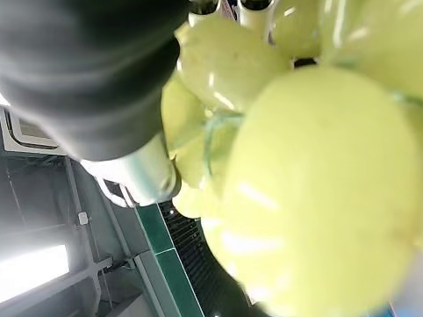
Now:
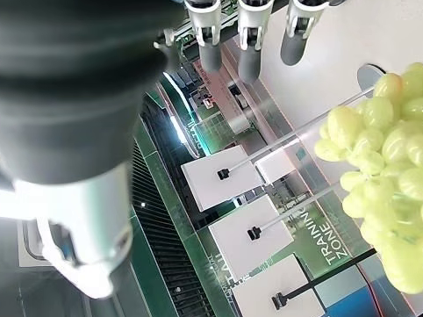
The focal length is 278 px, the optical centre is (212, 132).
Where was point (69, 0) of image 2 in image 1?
on the gripper
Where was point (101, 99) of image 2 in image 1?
on the gripper
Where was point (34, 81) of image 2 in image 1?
on the gripper
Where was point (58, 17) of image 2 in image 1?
on the gripper
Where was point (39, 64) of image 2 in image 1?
on the gripper
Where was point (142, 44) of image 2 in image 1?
on the gripper
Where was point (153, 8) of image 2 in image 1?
on the gripper
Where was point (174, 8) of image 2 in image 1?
on the gripper
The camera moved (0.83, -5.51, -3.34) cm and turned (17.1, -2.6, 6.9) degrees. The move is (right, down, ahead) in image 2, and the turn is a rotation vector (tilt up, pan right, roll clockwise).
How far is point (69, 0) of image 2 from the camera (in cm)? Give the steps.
Same point in image 1: it moves with the camera, so can't triangulate
Depth: about 4.7 cm
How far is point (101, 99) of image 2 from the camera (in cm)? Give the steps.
Same point in image 1: it moves with the camera, so can't triangulate
Depth: about 5.8 cm
